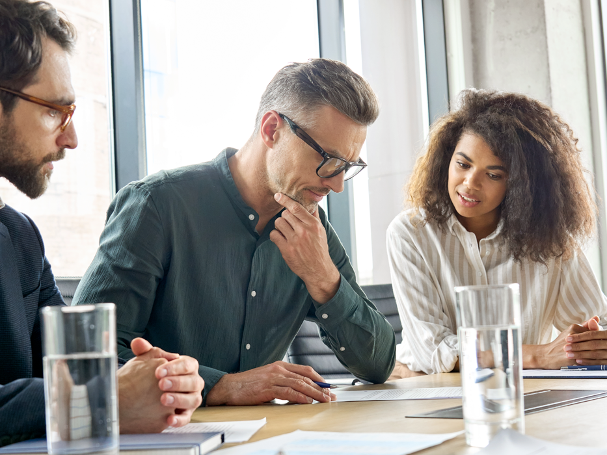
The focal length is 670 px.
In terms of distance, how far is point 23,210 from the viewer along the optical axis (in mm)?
2523

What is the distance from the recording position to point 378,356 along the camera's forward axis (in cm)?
158

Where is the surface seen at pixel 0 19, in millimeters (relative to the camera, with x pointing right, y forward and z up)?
(-557, 1235, 383)

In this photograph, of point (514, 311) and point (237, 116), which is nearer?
point (514, 311)

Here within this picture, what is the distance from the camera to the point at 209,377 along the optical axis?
4.16ft

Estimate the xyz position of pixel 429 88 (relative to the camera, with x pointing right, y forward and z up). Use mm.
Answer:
(773, 4115, 859)

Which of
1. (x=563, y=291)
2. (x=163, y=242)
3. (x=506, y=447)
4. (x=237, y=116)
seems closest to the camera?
(x=506, y=447)

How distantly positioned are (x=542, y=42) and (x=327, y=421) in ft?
10.4

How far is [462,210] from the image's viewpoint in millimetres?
2285

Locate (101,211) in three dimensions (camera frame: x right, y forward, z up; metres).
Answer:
(-0.82, 2.73, 0.06)

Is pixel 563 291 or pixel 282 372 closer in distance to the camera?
pixel 282 372

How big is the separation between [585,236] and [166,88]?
1783 mm

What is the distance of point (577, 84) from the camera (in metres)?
3.66

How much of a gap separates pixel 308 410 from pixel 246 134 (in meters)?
2.32

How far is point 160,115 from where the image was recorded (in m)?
2.83

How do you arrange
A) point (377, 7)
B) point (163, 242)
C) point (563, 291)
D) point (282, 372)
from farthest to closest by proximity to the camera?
1. point (377, 7)
2. point (563, 291)
3. point (163, 242)
4. point (282, 372)

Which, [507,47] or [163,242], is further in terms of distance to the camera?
[507,47]

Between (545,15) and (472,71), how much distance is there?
0.52m

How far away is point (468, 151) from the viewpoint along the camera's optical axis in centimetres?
232

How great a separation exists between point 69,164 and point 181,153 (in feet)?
1.62

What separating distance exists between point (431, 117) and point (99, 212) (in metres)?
2.23

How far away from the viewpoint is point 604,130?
3.67 metres

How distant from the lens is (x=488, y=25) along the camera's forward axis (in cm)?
384
